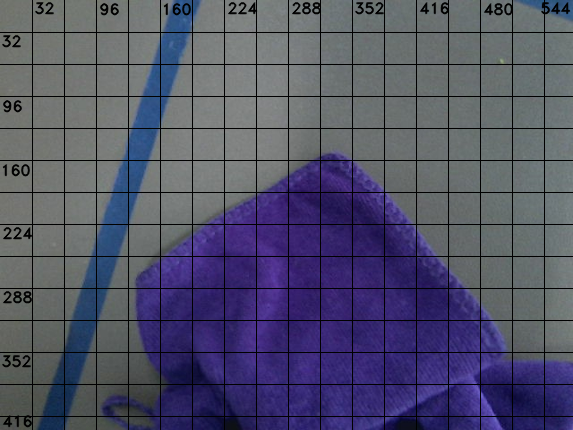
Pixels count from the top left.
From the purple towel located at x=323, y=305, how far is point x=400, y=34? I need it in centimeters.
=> ~11 centimeters.
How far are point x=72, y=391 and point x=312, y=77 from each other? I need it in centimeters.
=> ~16 centimeters.
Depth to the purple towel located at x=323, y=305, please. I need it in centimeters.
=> ~15 centimeters.
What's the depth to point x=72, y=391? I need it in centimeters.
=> ~16 centimeters.
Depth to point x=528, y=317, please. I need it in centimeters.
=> ~17 centimeters.
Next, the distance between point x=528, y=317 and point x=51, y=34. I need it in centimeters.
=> ~22 centimeters.
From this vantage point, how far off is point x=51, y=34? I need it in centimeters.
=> ~16 centimeters.
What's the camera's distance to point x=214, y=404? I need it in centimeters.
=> ~14 centimeters.
